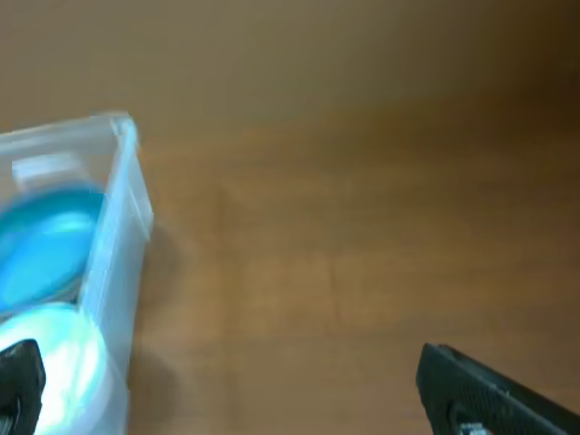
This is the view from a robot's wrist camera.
The container @ x=120, y=207 lies roughly 0.310 m from the fingertips.
